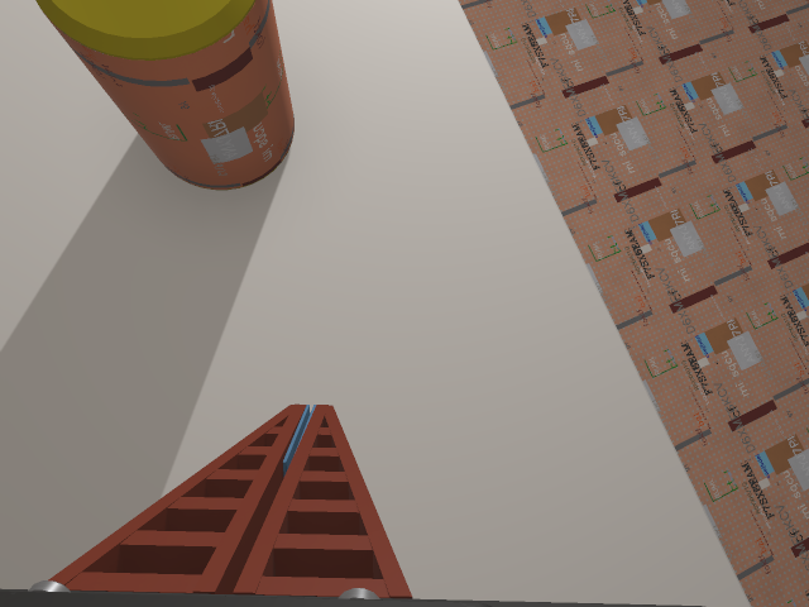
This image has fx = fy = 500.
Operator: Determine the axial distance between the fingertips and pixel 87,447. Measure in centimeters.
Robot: The forward offset of pixel 87,447 from the gripper's fingertips along the gripper's pointing direction is 9.8 centimeters.
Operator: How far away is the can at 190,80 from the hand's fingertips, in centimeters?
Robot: Straight-line range from the fingertips to the can at 190,80: 12.7 centimeters.
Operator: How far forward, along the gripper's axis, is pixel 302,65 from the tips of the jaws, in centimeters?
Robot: The along-axis distance from the fingertips to pixel 302,65 works out to 20.4 centimeters.
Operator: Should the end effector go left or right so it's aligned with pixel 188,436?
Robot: With respect to the fingers, pixel 188,436 is located on the left.
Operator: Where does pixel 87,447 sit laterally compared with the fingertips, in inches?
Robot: To line the gripper up with pixel 87,447, it needs to move 5.0 inches to the left.
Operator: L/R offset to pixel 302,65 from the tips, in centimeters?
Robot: The side-to-side move that centers the gripper on pixel 302,65 is 4.0 centimeters to the left.
